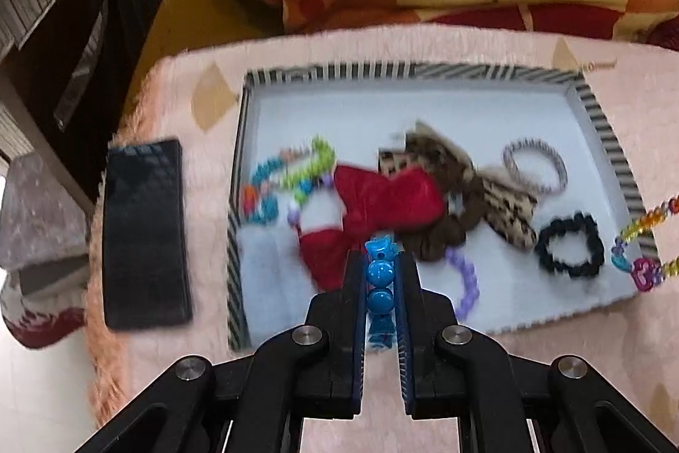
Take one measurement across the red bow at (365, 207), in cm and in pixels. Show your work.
True span ≈ 10.4 cm
Edges: (300, 254), (421, 168)
Apparent span = √((421 - 300)² + (254 - 168)²) = 148 px
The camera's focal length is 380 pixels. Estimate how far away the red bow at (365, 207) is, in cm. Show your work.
Distance = focal length · true span / apparent span = 380 · 10.4 / 148 = 26.7 cm
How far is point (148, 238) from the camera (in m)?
0.252
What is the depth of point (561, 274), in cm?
27.3
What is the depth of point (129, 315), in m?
0.222
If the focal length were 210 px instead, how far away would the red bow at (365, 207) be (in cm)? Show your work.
Distance = focal length · true span / apparent span = 210 · 10.4 / 148 = 14.8 cm
